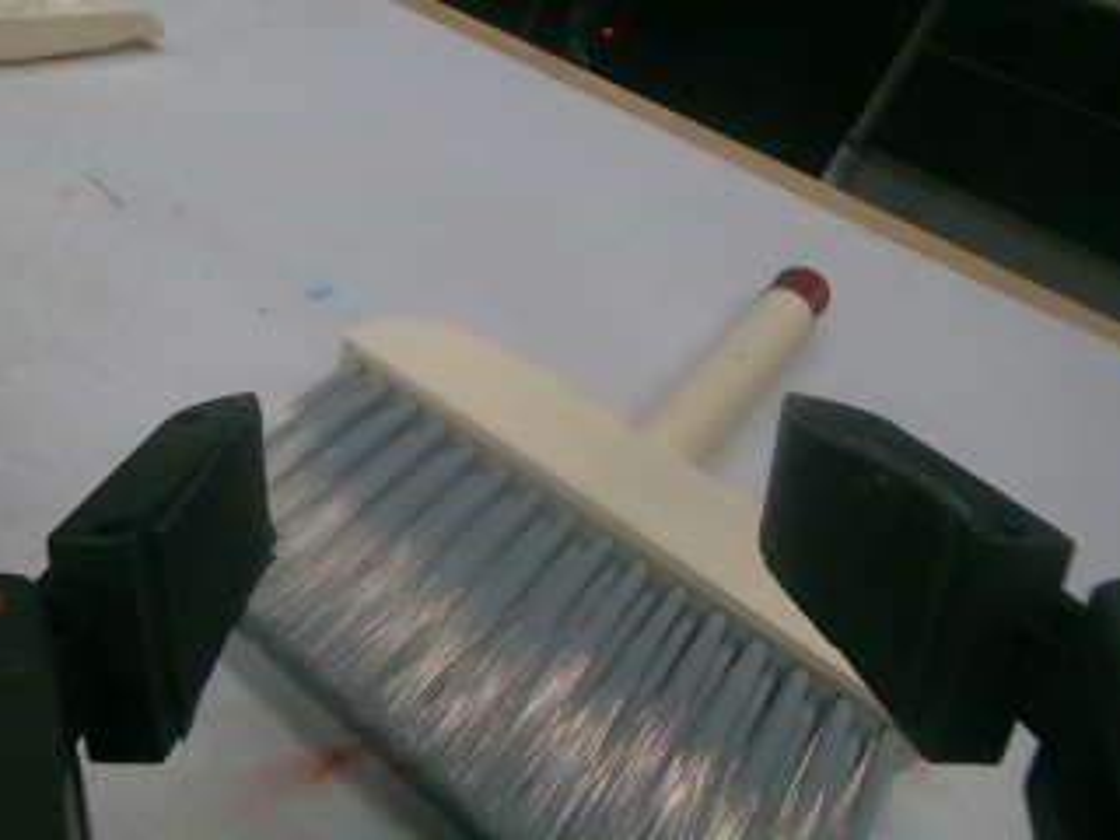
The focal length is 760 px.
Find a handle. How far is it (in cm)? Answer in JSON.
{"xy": [691, 418], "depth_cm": 22.3}
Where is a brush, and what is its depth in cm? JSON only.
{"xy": [526, 610], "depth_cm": 16.0}
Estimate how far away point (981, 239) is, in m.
1.406
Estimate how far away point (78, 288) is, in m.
0.220
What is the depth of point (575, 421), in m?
0.192
